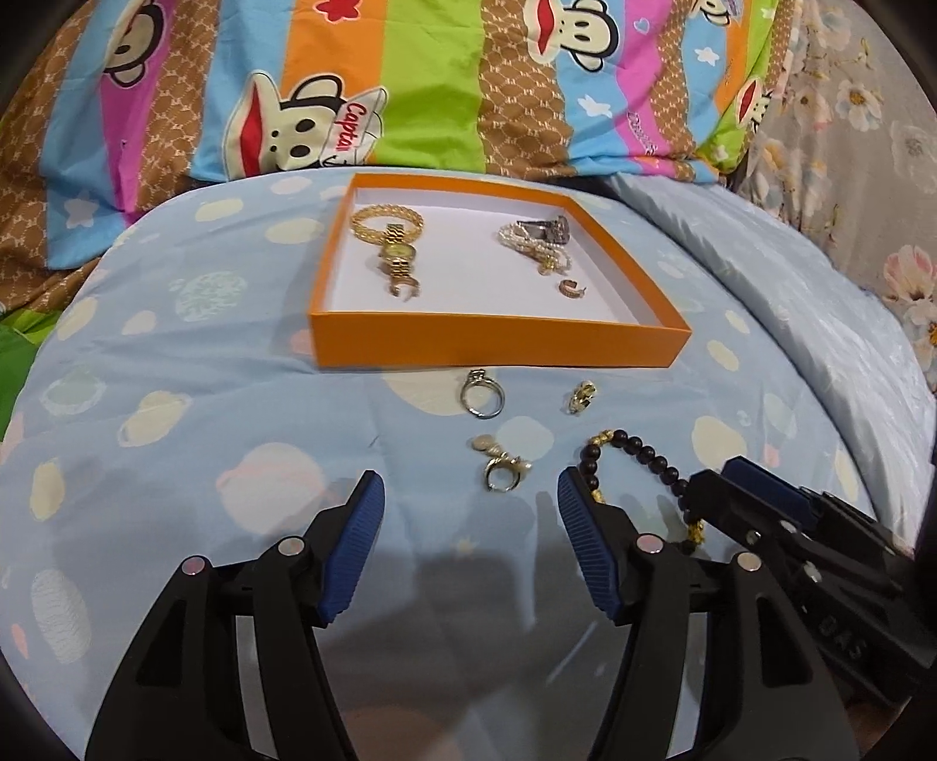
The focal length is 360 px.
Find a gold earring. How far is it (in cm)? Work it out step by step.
Pixel: (581, 398)
Edges: (572, 414), (591, 381)
Apparent size = √((591 − 572)² + (414 − 381)²) = 38 px
Physical size ≈ 1.9 cm
Distance from the camera = focal length × physical size / apparent size = 360 × 1.9 / 38 = 18.0 cm
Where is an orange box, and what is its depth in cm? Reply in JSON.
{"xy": [498, 345], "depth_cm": 16.9}
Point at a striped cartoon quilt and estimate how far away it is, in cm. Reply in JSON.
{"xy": [410, 88], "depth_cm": 35.6}
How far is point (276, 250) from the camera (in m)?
0.22
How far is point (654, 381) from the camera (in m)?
0.20
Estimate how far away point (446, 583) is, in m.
0.11
